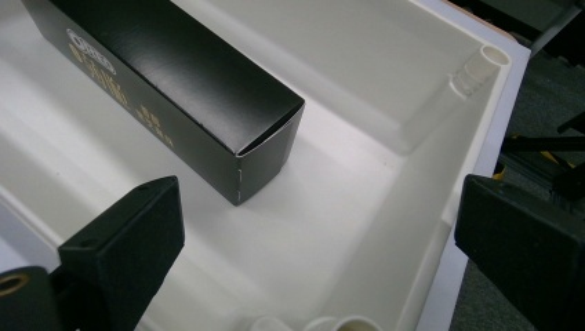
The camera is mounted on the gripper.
The spot at pixel column 382, row 244 lies at roughly 14 centimeters from the camera.
The range from the camera to the spot at pixel column 127, row 211 is 7 centimeters.
By my estimate, the spot at pixel column 564, row 104 is 154 centimeters from the camera.
